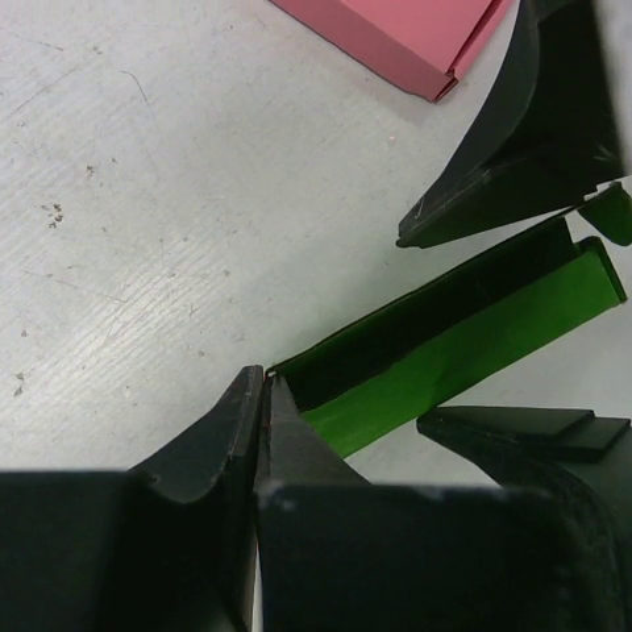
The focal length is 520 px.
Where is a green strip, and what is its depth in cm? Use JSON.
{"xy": [516, 325], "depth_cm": 17.1}
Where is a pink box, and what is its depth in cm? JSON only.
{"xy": [420, 45], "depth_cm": 23.3}
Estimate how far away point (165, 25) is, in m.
0.25
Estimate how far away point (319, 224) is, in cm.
25.1
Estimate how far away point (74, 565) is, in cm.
3.0
